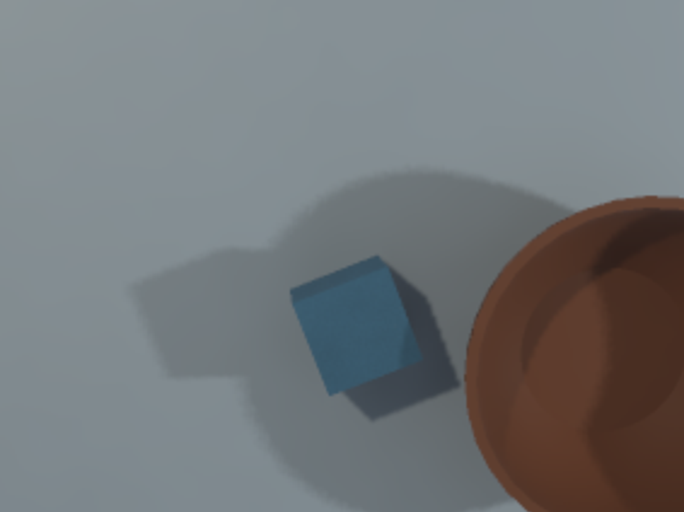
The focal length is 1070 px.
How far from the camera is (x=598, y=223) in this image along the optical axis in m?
0.29

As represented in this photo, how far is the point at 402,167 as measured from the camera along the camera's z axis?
1.005 feet

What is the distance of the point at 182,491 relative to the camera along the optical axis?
1.025ft

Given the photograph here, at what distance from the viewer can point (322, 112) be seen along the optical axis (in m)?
0.30

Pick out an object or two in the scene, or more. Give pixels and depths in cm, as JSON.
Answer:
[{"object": "cube", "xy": [356, 324], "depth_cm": 28.3}, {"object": "bowl", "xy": [641, 370], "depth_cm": 31.4}]
